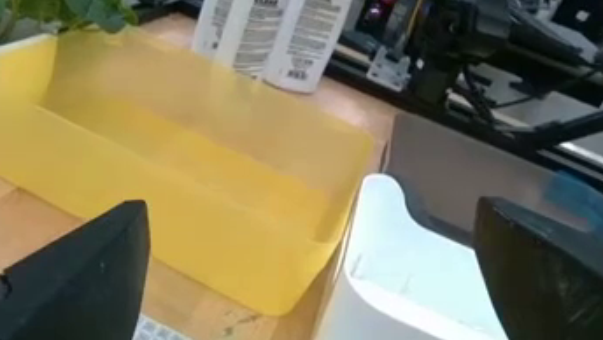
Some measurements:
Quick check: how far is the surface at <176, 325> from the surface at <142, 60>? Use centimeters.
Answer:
Around 22.9 cm, point to point.
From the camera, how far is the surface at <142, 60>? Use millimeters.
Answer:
450 mm, roughly.
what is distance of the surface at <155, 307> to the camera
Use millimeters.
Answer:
Looks like 320 mm.
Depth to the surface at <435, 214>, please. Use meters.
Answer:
Somewhere near 0.538 m.
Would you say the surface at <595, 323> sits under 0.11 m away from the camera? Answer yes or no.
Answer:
yes
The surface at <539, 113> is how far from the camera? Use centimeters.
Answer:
Looks like 84.9 cm.
